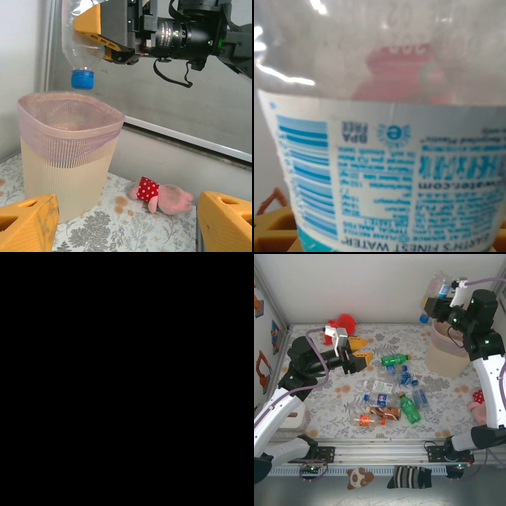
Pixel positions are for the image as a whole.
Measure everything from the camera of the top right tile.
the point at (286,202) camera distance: 87.2 cm
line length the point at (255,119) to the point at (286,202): 36.5 cm
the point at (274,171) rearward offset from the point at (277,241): 76.7 cm
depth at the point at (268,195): 81.4 cm
